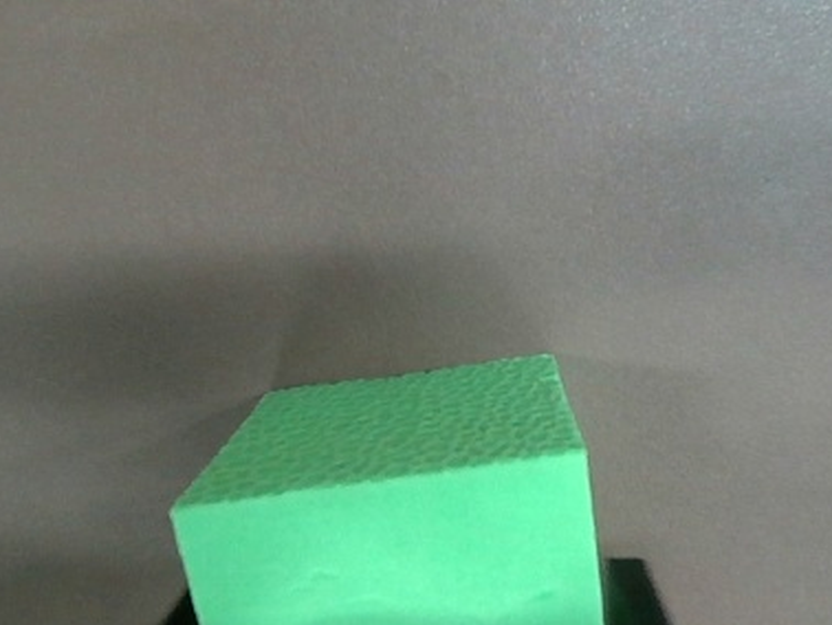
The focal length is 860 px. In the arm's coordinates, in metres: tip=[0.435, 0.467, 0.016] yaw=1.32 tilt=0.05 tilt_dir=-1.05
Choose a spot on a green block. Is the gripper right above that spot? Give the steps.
Green block: pixel (390, 544)
Going straight down, the gripper lands at: (424, 592)
Gap right in the picture: about 0.000 m
Gap up in the picture: about 0.030 m
Picture right, in the arm's axes = (cos(yaw), sin(yaw)) = (cos(1.32), sin(1.32)) = (0.248, 0.969)
Picture up, in the arm's axes = (-sin(yaw), cos(yaw)) = (-0.969, 0.248)
Move = gap right * picture right + gap up * picture up = 0.000 * (0.248, 0.969) + 0.030 * (-0.969, 0.248) = (-0.029, 0.007) m
New position = tip + move = (0.435, 0.467) + (-0.029, 0.007) = (0.406, 0.474) m
Length of the move = sqrt((-0.029)^2 + 0.007^2) = 0.030 m
Lined up (within 0.02 m)? 0.030 >= 0.02, so no
